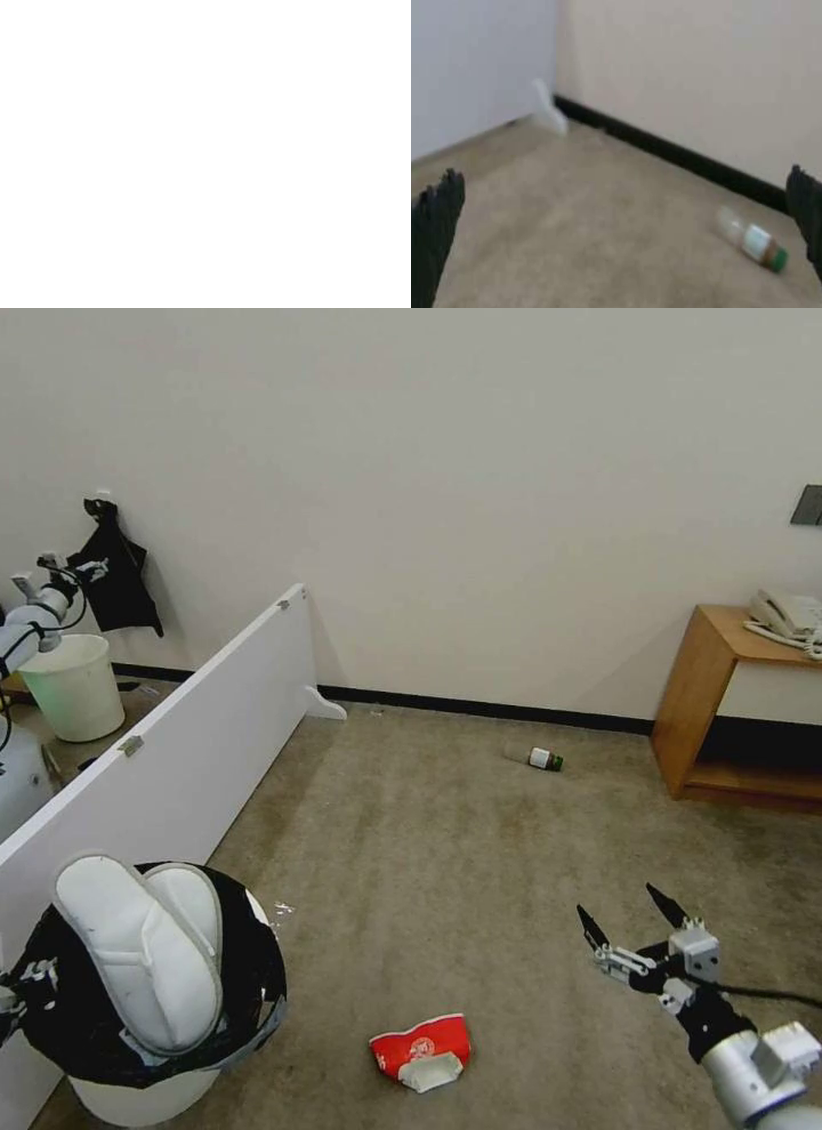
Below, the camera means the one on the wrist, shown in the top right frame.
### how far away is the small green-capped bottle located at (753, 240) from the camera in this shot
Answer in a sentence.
I'd estimate 86.6 centimeters.

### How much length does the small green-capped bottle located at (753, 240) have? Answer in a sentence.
My estimate is 18.8 centimeters.

